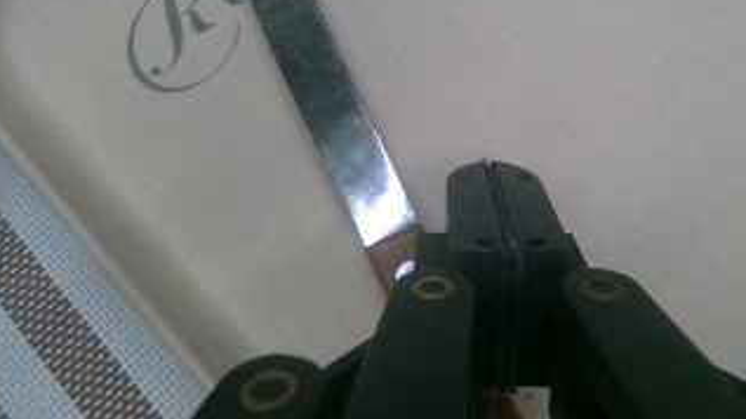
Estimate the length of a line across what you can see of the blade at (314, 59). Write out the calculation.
Actual size ≈ 1.5 cm
Endpoints: (285, 74), (338, 49)
Size in pixels = sqrt((338 - 285)^2 + (74 - 49)^2) = 59 px
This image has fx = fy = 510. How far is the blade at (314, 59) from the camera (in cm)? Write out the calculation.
Distance = focal length * actual size / size in pixels = 510 * 1.5 / 59 = 13.0 cm
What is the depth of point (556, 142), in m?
0.121
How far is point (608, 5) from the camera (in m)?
0.133
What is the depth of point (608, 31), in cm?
13.1
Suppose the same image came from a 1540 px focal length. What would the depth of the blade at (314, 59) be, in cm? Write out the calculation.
Distance = focal length * actual size / size in pixels = 1540 * 1.5 / 59 = 39.2 cm
